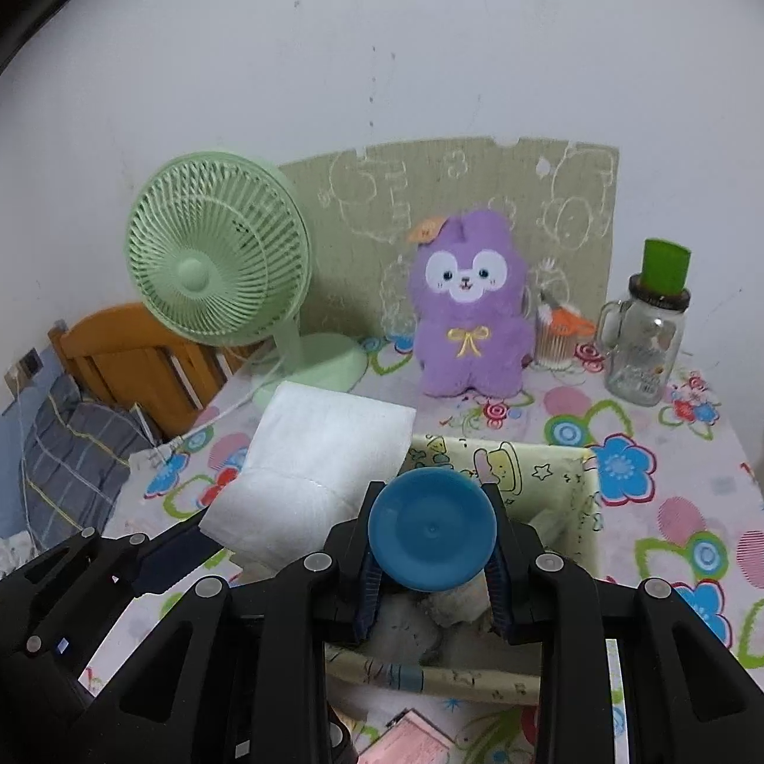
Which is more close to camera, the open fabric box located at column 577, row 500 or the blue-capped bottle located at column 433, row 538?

the blue-capped bottle

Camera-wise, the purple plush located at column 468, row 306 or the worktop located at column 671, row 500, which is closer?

the worktop

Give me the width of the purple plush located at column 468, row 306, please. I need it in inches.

5.0 inches

